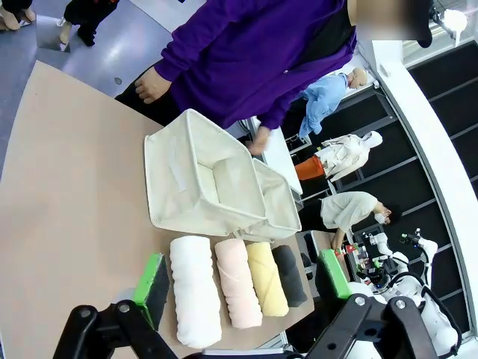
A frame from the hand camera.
- What does the roll at pixel (231, 253) measure across, in centimeters?
= 7.2
- Distance of the dark grey towel at pixel (284, 258) relative to the roll at pixel (231, 253), in centimeters?
= 33.5
